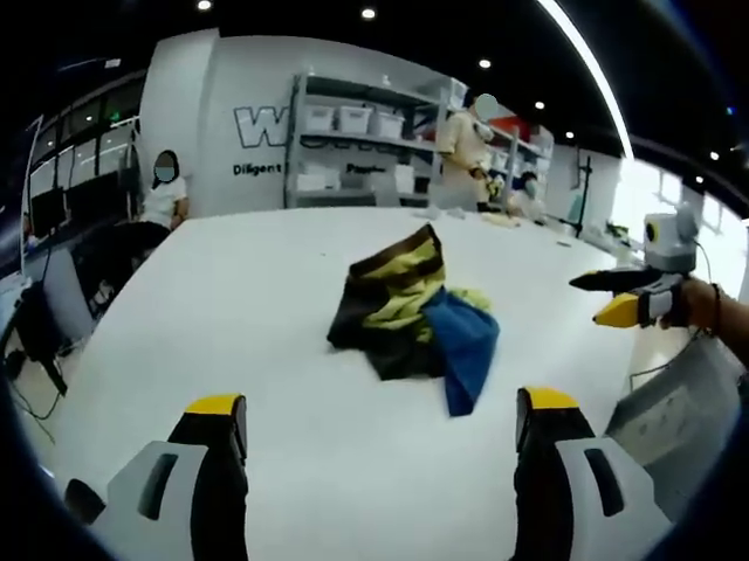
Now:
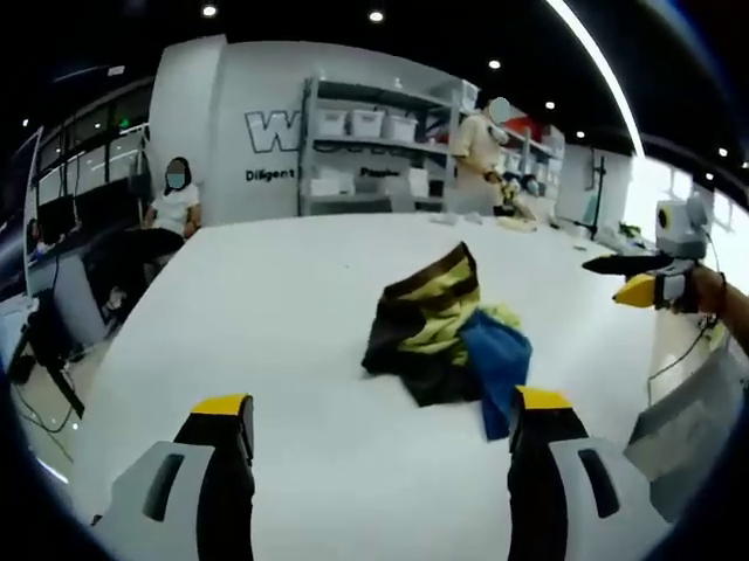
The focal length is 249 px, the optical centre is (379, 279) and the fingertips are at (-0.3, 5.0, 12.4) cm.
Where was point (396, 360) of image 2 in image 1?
[361, 336]
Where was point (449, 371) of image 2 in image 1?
[414, 347]
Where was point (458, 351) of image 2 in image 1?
[421, 327]
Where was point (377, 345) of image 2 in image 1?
[342, 320]
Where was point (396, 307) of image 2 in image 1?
[362, 286]
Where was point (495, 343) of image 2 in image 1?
[461, 321]
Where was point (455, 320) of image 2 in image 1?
[419, 298]
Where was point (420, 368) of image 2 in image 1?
[385, 344]
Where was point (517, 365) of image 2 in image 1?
[483, 344]
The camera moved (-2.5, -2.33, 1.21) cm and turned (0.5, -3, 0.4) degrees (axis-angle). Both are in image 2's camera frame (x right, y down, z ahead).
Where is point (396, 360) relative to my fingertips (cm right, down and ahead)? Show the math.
In image 1: (361, 336)
Lens distortion: small
With the camera's turn undone = (361, 336) rotated by (-0.5, 3, -0.4) degrees = (374, 338)
Disparity in x = 374 - 396 = -22 px
Pixels from centre = 374 - 379 = -5 px
Depth = (focal length * move right - pixels from centre * move ahead) / disparity = (249 * (-2.5) - (-5) * 1.21) / (-22) = (-622.5 - (-6.05)) / (-22) = -616.45 / (-22) = 28.0 cm
Right of the camera ~ 1.9 cm
Down from the camera ~ 9.4 cm
Offset = (right, down, depth) - fingertips = (1.9, 9.4, 28.0) - (-0.3, 5.0, 12.4) = (2.2, 4.4, 15.6) cm
Between the fingers? no
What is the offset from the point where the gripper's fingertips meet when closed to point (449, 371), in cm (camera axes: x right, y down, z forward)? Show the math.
In image 1: (414, 347)
Lens distortion: too large to triangulate
Depth by eye ~ 25.8 cm
Right of the camera ~ 7.9 cm
Down from the camera ~ 10.2 cm
Offset = (right, down, depth) - fingertips = (7.9, 10.2, 25.8) - (-0.3, 5.0, 12.4) = (8.2, 5.2, 13.4) cm
Between the fingers? no
